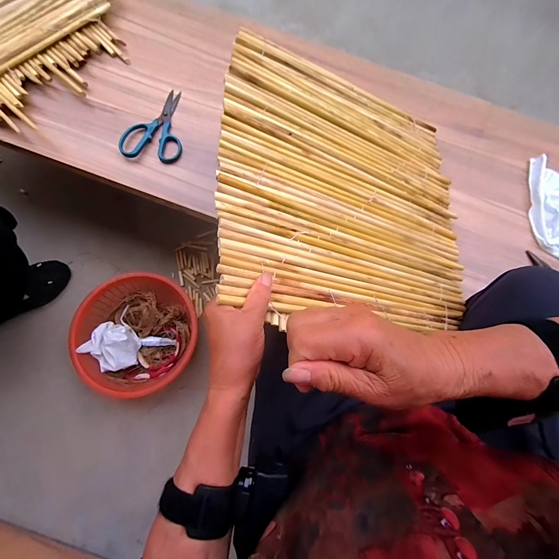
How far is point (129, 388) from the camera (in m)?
0.629
